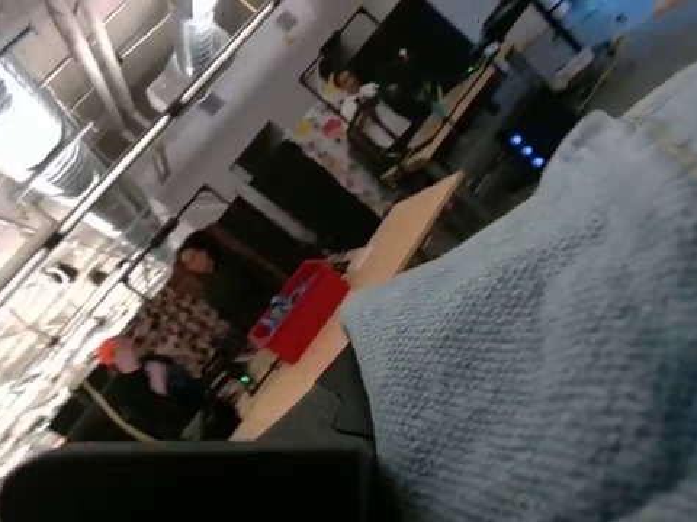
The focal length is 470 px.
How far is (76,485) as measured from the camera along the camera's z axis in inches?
1.41

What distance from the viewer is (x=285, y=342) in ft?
7.85

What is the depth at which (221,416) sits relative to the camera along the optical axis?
267.7cm

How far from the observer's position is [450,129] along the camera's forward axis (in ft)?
10.02

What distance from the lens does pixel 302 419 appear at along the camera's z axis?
0.07 meters

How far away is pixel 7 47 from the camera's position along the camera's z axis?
68.30 inches

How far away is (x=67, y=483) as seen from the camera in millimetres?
36

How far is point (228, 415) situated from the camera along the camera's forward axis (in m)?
2.70
